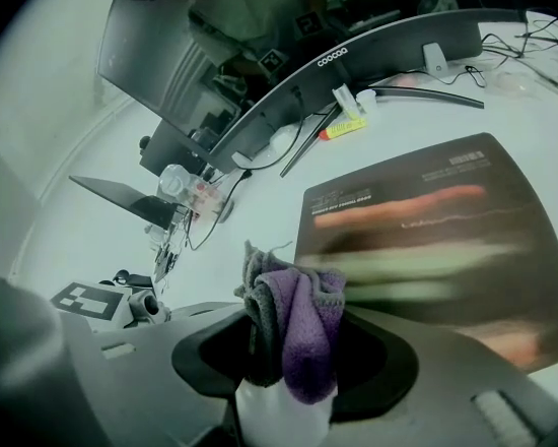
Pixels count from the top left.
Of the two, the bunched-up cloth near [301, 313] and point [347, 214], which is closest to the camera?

the bunched-up cloth near [301, 313]

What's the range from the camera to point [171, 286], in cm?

52 centimetres

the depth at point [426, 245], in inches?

3 inches

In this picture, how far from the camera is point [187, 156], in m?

0.85 metres

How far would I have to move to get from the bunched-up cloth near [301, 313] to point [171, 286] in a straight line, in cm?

66 centimetres

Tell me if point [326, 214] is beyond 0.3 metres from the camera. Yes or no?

no

